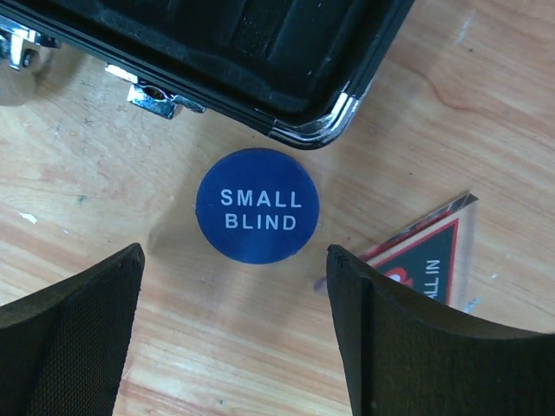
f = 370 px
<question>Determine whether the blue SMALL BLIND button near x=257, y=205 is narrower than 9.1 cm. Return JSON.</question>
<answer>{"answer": true}</answer>
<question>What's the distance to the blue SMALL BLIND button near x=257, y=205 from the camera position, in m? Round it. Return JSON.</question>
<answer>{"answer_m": 0.14}</answer>
